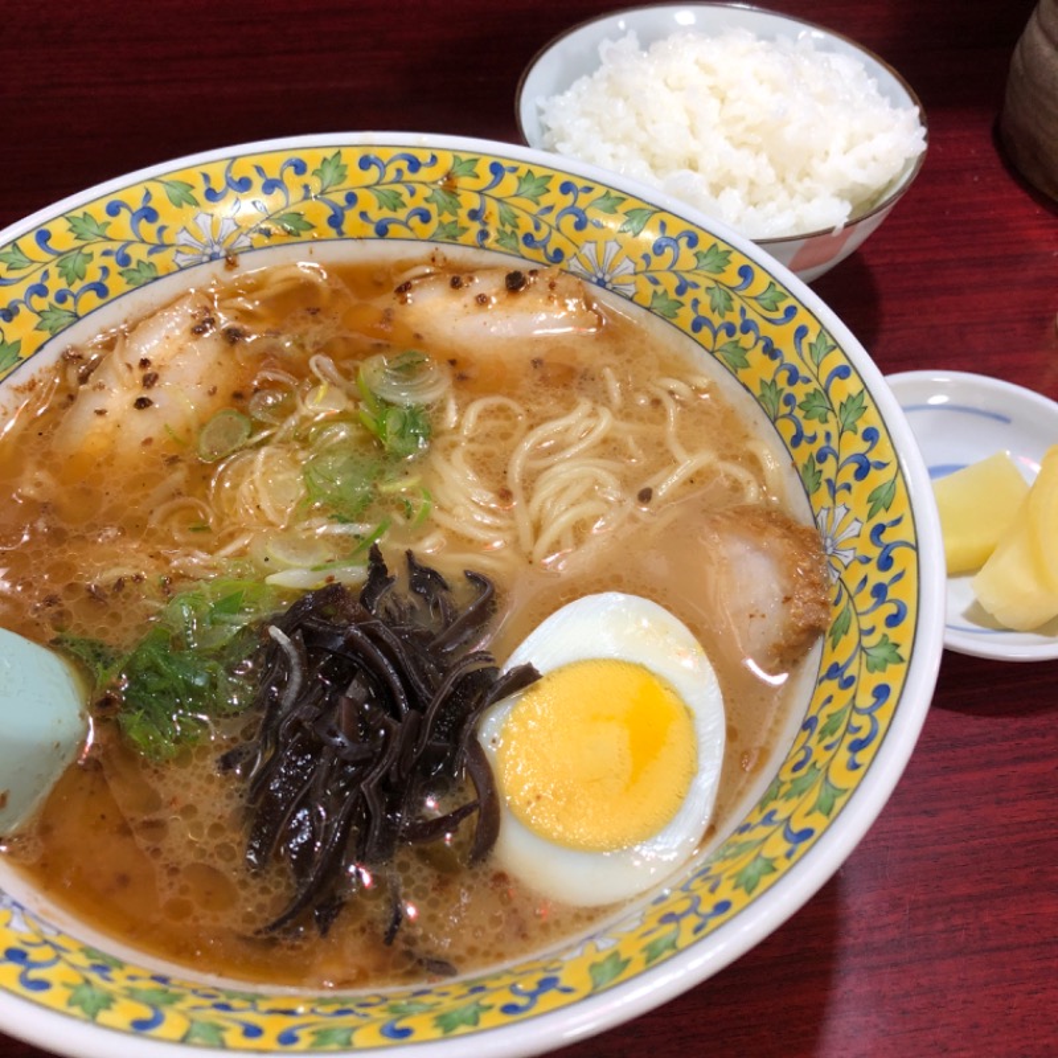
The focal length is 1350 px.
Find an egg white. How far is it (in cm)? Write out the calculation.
Position in the image: (694, 689)
Edges: (591, 903), (636, 597)
Size in the image = sqrt((636 - 591)**2 + (903 - 597)**2) = 309 px
True size ~ 5.6 cm
Depth = focal length * true size / size in the image = 1350 * 5.6 / 309 = 24.5 cm
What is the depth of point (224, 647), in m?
0.25
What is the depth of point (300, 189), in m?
0.29
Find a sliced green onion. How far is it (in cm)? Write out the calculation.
Position in the image: (404, 378)
Edges: (359, 374), (448, 381)
Size in the image = sqrt((448 - 359)**2 + (381 - 374)**2) = 89 px
True size ~ 2.0 cm
Depth = focal length * true size / size in the image = 1350 * 2.0 / 89 = 30.3 cm
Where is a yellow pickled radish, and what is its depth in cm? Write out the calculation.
Position in the image: (977, 509)
Edges: (948, 573), (1004, 452)
Size in the image = sqrt((1004 - 948)**2 + (573 - 452)**2) = 133 px
True size ~ 2.8 cm
Depth = focal length * true size / size in the image = 1350 * 2.8 / 133 = 28.4 cm
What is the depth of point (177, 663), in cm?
24.9
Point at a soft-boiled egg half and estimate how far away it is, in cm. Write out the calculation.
Position in the image: (606, 751)
Edges: (577, 902), (632, 595)
Size in the image = sqrt((632 - 577)**2 + (902 - 595)**2) = 312 px
True size ~ 5.4 cm
Depth = focal length * true size / size in the image = 1350 * 5.4 / 312 = 23.4 cm
